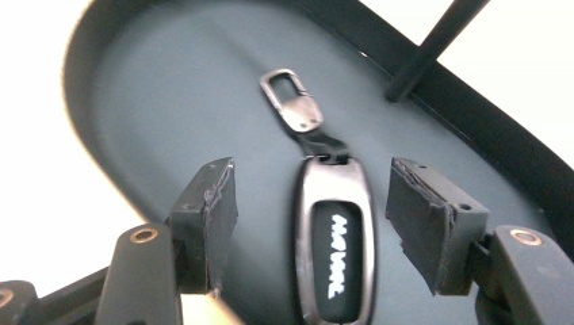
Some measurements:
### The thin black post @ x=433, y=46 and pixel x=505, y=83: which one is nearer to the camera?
The thin black post @ x=433, y=46.

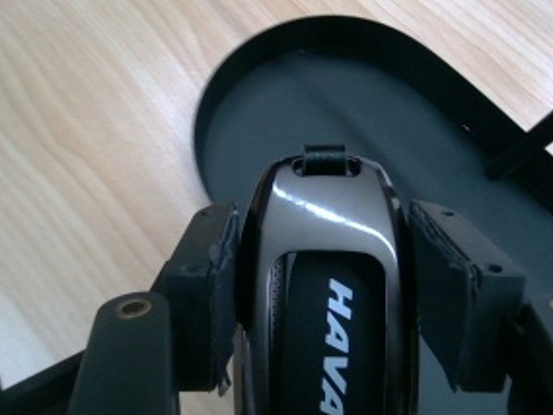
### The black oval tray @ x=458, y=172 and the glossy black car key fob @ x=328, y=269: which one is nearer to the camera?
The glossy black car key fob.

